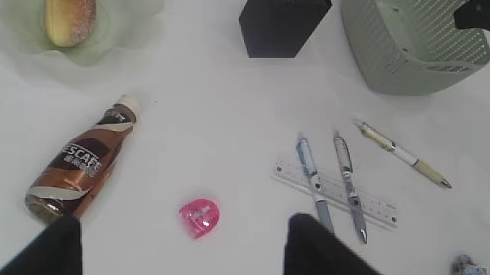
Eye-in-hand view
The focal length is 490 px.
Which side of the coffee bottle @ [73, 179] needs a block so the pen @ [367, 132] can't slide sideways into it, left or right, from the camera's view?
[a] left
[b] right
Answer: b
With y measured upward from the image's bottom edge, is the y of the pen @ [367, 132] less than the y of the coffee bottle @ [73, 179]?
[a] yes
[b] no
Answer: b
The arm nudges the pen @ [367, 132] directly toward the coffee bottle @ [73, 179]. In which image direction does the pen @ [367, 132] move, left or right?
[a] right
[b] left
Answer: b
